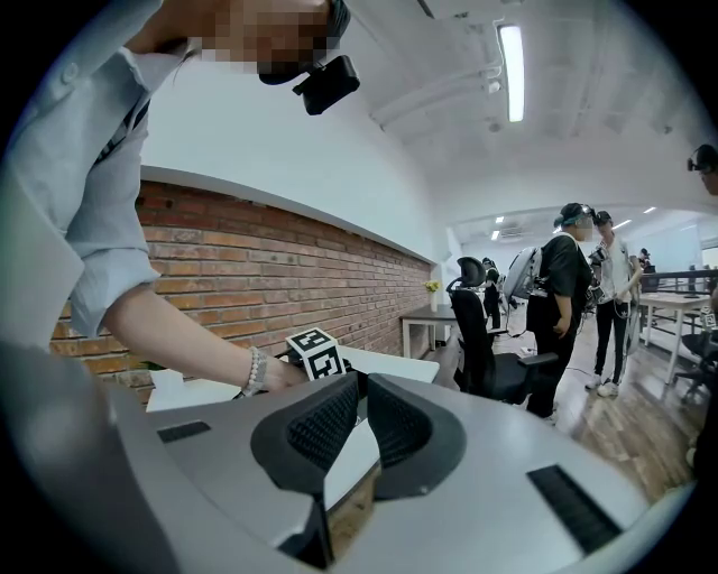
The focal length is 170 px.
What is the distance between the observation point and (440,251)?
288.8cm

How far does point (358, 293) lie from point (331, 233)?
0.464m

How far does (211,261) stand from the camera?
0.530 metres

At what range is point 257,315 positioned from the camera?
2.201 ft

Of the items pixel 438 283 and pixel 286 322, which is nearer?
pixel 286 322

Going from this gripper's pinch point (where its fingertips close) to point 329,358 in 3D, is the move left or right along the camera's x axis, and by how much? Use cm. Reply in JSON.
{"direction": "left", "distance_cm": 4.3}

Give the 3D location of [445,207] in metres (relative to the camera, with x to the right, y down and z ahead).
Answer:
(1.564, -1.443, 2.736)

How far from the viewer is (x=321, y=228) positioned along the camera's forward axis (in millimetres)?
976

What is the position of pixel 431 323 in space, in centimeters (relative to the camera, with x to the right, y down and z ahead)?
(70.0, 36.0, 157.5)

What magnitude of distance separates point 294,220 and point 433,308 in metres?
1.745

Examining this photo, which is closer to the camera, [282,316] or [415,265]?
[282,316]

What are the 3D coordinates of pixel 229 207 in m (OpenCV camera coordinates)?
(-0.553, -0.335, 0.575)

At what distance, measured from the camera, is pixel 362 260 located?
129.6cm

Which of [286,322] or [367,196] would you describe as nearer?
[286,322]

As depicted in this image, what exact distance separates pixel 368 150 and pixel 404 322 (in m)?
1.683

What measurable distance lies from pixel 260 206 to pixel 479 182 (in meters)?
3.351

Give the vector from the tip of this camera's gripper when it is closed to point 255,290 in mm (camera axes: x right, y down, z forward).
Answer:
(-449, -36, 563)

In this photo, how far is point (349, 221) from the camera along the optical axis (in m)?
0.965

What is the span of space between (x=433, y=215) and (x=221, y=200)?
3185mm

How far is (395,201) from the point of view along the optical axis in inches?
60.14

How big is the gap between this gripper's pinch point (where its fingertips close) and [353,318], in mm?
1094

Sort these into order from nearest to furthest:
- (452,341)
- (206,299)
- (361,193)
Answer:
(206,299) → (361,193) → (452,341)

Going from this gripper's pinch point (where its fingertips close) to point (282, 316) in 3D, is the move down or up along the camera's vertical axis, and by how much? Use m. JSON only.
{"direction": "down", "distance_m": 0.091}

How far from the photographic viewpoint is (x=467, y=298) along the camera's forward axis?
0.826 m

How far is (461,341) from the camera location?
3.365 ft

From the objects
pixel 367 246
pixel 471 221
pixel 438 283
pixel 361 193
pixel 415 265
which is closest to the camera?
pixel 361 193

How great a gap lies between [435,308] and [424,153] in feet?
8.066
